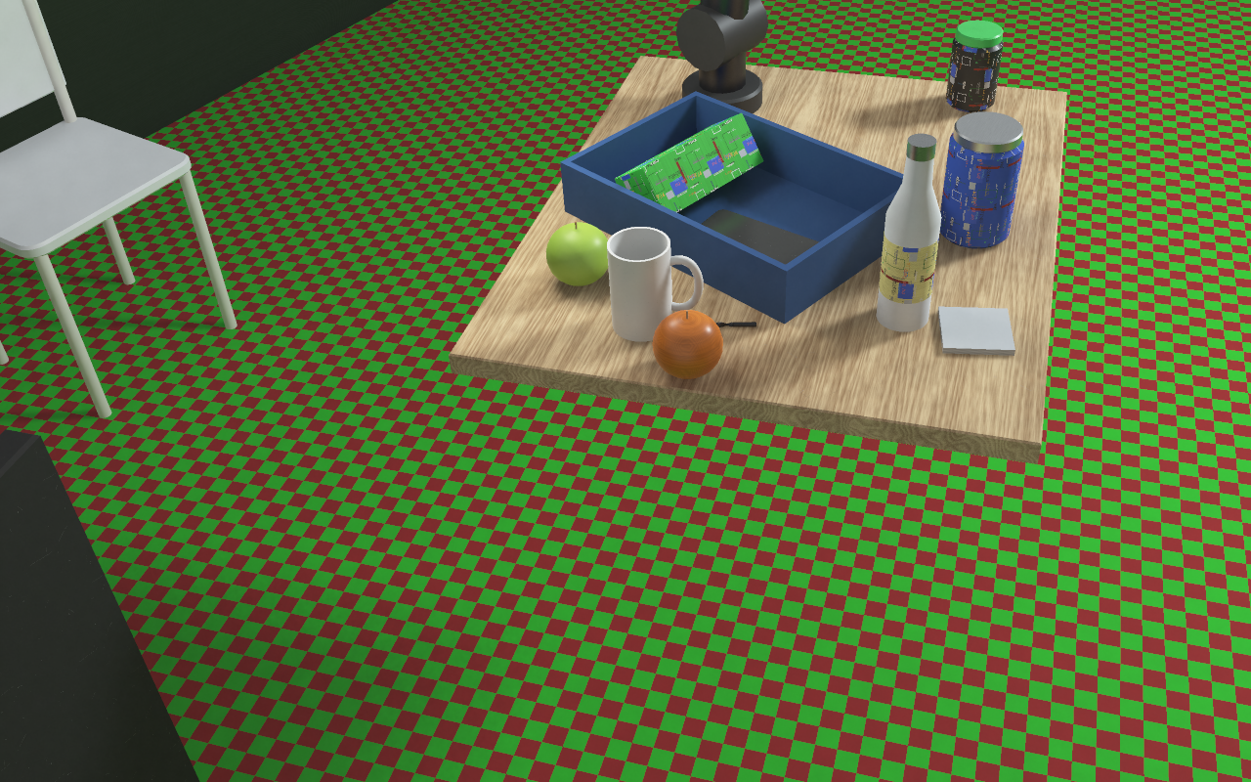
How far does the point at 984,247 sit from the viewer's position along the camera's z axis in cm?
158.5

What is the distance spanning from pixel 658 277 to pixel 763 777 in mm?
1009

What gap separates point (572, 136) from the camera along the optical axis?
375.0 cm

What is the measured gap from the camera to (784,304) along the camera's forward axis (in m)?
1.472

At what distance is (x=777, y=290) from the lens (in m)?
1.469

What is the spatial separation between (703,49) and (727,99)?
0.082m

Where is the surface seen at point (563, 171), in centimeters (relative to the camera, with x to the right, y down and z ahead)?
(-8.1, -28.7, 166.1)

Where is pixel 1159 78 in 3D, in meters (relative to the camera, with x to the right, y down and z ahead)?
(1.618, -0.946, 3.848)

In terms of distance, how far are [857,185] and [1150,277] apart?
67.93 inches

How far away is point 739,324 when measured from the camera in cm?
148.4

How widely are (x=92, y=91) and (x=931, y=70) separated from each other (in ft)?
8.252

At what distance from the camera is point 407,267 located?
3.260m

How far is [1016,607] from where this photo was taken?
7.582ft

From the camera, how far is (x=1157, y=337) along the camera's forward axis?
2890 mm

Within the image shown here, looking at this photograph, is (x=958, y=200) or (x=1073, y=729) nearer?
(x=958, y=200)

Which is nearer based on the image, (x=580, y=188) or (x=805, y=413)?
(x=805, y=413)

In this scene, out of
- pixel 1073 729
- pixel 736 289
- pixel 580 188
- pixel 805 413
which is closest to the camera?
pixel 805 413
